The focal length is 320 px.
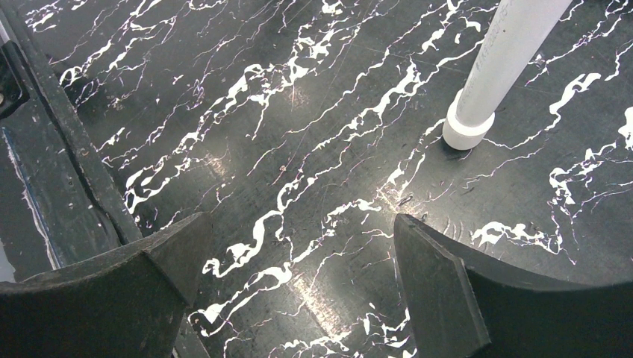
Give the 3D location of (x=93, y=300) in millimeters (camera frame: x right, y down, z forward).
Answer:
(-49, 26, 70)

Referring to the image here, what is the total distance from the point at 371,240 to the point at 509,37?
18.7cm

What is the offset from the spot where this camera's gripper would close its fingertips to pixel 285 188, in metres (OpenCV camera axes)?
(-0.023, -0.012, 0.170)

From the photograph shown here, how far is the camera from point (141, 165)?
0.367 m

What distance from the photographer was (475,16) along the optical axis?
1.041 ft

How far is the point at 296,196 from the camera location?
1.030ft

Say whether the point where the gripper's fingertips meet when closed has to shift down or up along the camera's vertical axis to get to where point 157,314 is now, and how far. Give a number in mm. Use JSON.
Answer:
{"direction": "down", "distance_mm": 23}

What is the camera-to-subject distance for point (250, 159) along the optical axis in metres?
0.336

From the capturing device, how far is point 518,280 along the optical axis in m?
0.068

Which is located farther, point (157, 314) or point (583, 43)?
point (583, 43)

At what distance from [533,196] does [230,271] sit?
0.277 meters

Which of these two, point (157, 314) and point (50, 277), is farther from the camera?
point (157, 314)

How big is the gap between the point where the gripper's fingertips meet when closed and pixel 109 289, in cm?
8.5

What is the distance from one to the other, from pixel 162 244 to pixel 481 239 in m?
0.250

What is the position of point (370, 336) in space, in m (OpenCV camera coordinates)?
(0.045, 0.129, 0.269)

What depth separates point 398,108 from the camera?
312mm

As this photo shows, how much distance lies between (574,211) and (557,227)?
0.019 metres

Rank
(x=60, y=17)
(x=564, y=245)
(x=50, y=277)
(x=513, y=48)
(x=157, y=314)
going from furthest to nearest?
1. (x=60, y=17)
2. (x=564, y=245)
3. (x=513, y=48)
4. (x=157, y=314)
5. (x=50, y=277)

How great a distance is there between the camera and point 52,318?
0.059 meters

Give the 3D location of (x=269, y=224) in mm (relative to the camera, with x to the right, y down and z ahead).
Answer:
(-46, 40, 314)

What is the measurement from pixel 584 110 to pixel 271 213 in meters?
0.291

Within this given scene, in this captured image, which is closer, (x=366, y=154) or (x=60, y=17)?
(x=366, y=154)

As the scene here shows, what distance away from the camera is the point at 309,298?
28.8 cm

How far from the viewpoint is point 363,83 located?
0.327 metres

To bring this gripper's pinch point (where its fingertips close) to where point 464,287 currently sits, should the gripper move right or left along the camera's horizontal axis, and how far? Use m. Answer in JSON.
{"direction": "right", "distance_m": 0.045}

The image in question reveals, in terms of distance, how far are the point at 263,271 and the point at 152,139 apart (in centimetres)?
20.4

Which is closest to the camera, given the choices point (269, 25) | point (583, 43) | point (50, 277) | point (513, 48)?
point (50, 277)
